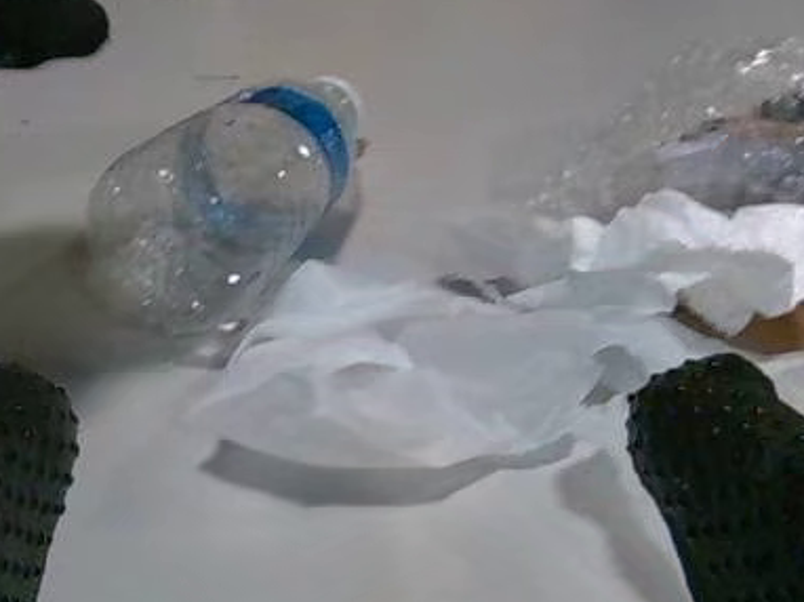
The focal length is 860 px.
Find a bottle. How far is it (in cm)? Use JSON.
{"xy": [213, 213], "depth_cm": 23.7}
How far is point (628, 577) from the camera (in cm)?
16.6
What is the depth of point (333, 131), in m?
0.26
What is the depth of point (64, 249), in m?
0.28
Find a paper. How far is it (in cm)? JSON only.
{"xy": [474, 360], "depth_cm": 20.4}
